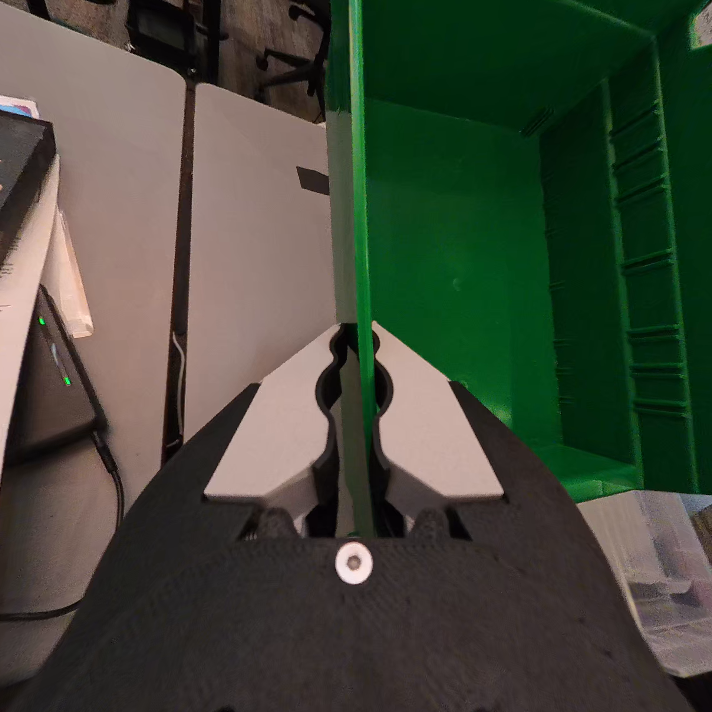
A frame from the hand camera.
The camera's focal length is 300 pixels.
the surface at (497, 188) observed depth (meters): 0.227
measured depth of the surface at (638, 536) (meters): 0.414
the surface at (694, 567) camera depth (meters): 0.421
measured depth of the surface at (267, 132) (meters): 0.471
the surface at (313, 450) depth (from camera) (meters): 0.073
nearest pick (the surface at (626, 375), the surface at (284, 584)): surface at (284, 584)
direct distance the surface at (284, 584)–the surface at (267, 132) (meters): 0.588
